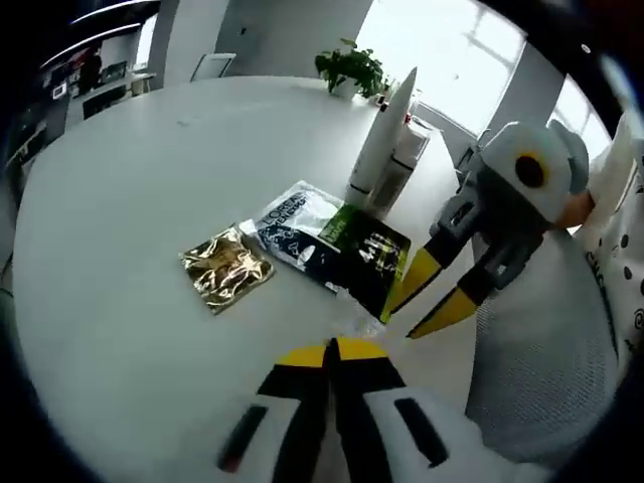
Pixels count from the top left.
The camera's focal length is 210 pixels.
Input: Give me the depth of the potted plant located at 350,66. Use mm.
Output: about 744 mm
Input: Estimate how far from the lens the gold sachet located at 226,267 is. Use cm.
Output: about 15.9 cm
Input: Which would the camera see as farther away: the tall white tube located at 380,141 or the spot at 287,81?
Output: the spot at 287,81
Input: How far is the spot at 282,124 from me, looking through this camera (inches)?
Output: about 15.8 in
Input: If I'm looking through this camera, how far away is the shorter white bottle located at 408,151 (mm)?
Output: about 194 mm
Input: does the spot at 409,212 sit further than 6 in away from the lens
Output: yes
